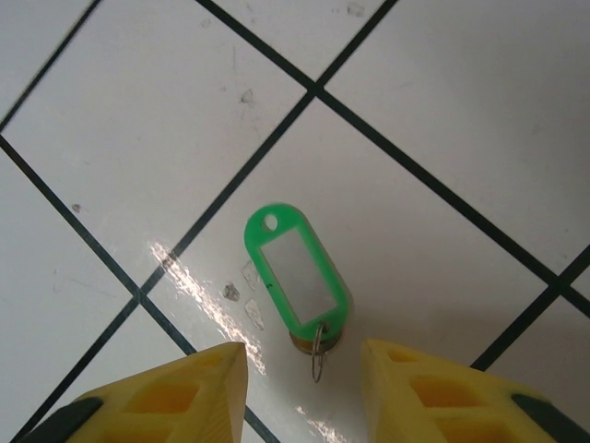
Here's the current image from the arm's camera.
How far does the camera sit from the spot at (41, 416)?
Answer: 0.142 m
What's the depth to the spot at (362, 428)?
Answer: 0.117 m
How far away does the spot at (544, 118) sit from the point where this was shot?
Answer: 0.112 m
please estimate depth for the spot at (498, 353)
Answer: 0.110 m
Along the viewing direction, how far away is the spot at (519, 237)?
Answer: 0.111 m
From where this photo was taken, how far away is the spot at (445, 303)?
Answer: 0.114 m
Tell me how far into the scene the spot at (164, 324) sits, measured from the camera.
Answer: 0.134 m
